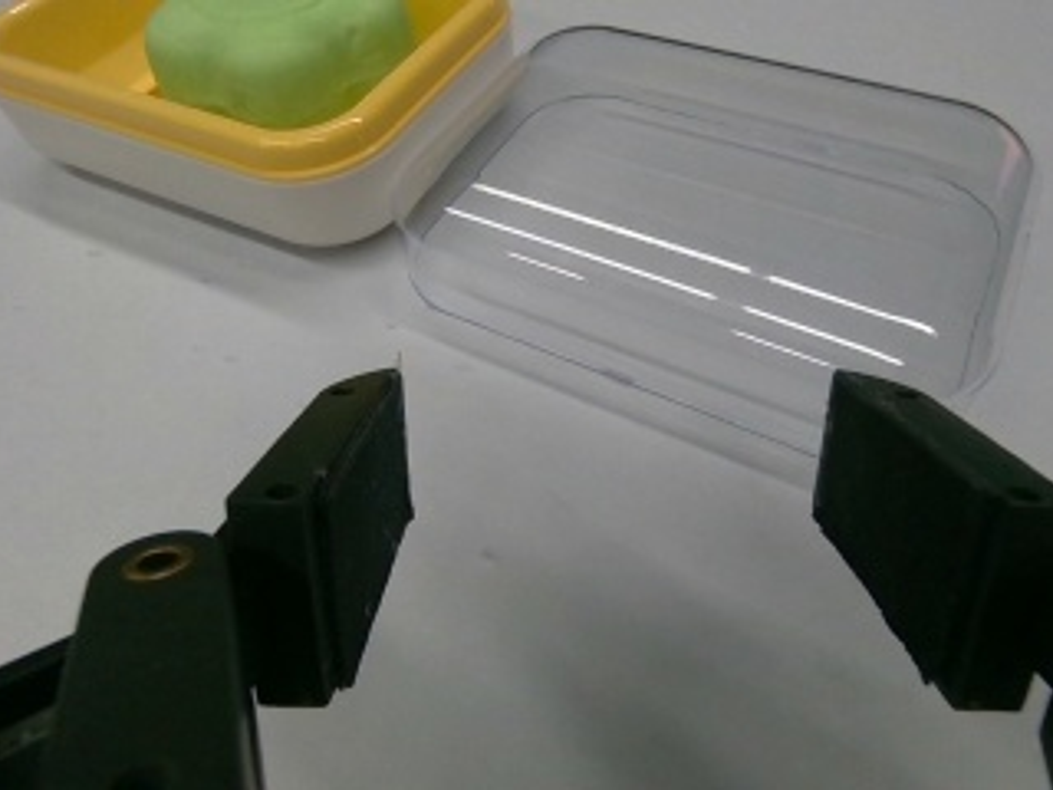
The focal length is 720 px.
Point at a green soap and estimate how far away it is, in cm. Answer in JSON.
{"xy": [268, 60], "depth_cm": 16.1}
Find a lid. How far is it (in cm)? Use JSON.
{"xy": [719, 222], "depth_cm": 18.1}
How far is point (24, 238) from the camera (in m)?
0.196
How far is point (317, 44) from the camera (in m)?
0.165
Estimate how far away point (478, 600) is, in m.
0.129
